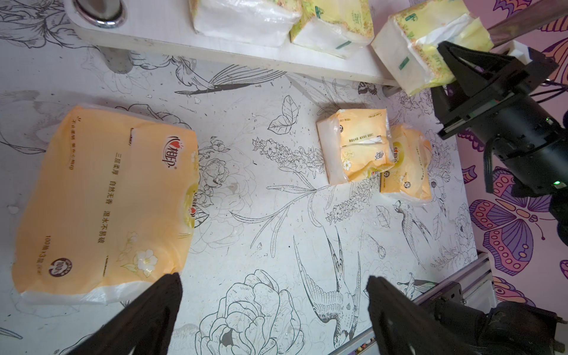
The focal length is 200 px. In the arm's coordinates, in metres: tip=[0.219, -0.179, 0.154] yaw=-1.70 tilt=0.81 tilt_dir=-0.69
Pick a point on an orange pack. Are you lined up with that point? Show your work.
Orange pack: at (104, 199)
Spot straight below the gripper: (211, 246)
Error right in the image ≈ -0.088 m
Error up in the image ≈ 0.043 m
Image right, in the arm's axes = (cos(yaw), sin(yaw)) = (cos(-1.70), sin(-1.70)) = (-0.129, -0.992)
Image up, in the arm's axes = (-sin(yaw), cos(yaw)) = (0.992, -0.129)
Move = error right * image right + error up * image up = -0.088 * (-0.129, -0.992) + 0.043 * (0.992, -0.129) = (0.054, 0.082) m
Target = tip + move = (0.219, -0.179) + (0.054, 0.082) = (0.273, -0.097) m
Distance to move = sqrt(0.054^2 + 0.082^2) = 0.098 m
Lined up (within 0.02 m)? 0.098 >= 0.02, so no
